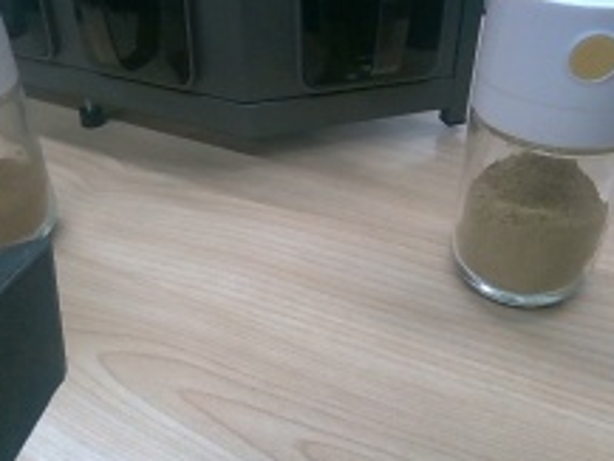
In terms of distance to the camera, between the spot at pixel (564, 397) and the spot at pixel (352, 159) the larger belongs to the spot at pixel (352, 159).
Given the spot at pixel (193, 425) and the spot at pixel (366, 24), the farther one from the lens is the spot at pixel (366, 24).
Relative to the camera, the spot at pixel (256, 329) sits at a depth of 25.9cm.
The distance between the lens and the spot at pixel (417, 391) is 23.4cm.
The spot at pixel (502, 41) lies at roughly 20.9cm from the camera.
